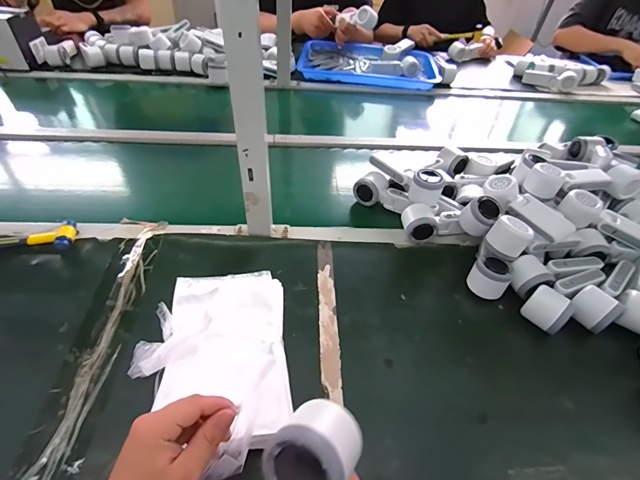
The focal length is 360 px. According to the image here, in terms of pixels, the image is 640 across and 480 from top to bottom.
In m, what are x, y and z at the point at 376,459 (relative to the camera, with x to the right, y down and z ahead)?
(0.066, 0.255, 0.415)

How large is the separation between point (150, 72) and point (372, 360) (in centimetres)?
113.5

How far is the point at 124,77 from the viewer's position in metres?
1.138

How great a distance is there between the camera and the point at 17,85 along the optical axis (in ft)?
3.754

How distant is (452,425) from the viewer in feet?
1.449

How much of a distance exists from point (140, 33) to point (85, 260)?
3.007 ft

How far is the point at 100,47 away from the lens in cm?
114.1

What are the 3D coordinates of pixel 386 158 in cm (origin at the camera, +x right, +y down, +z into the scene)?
(13.5, -16.6, 73.1)

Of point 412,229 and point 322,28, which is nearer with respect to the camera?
point 412,229

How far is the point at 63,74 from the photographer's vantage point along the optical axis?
3.734 ft

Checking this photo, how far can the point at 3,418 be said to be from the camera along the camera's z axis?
431mm

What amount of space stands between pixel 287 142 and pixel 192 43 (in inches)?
21.73

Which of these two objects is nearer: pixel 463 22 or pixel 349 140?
pixel 349 140

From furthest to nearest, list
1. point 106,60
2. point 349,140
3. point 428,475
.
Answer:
point 106,60 > point 349,140 > point 428,475

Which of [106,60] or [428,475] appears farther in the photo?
[106,60]

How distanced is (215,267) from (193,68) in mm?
821

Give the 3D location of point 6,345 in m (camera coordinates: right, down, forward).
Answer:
(-0.432, 0.146, 0.491)

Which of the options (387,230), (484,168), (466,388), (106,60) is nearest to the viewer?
(466,388)

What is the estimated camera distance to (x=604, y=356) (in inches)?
20.91

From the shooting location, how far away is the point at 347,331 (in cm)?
52.5

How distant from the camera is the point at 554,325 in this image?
20.37 inches

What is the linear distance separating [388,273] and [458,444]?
269 millimetres

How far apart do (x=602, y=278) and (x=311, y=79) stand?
95.6 centimetres
